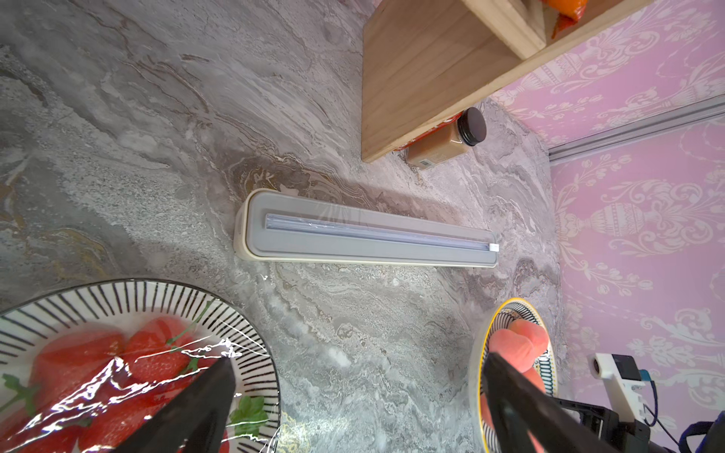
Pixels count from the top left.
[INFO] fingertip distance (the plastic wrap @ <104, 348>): 174 mm.
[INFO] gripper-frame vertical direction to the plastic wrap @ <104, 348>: Down.
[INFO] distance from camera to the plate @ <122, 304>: 179 mm.
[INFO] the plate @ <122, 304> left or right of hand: Left.
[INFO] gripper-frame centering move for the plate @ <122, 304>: 167 mm to the left, 41 mm down.
